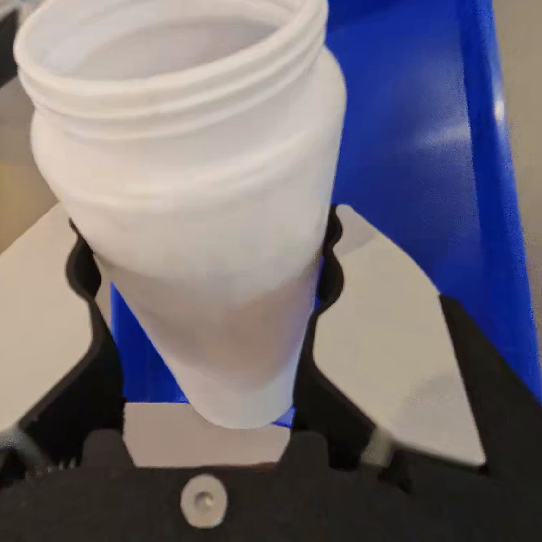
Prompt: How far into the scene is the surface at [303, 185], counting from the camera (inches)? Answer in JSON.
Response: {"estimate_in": 3.2}

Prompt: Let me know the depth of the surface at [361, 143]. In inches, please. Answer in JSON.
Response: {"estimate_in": 10.4}

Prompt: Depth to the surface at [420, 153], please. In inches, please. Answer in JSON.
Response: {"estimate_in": 9.8}

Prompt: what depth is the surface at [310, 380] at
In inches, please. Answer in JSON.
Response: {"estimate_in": 3.0}

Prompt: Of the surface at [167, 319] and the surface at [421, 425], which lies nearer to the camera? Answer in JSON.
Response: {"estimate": "surface at [421, 425]"}

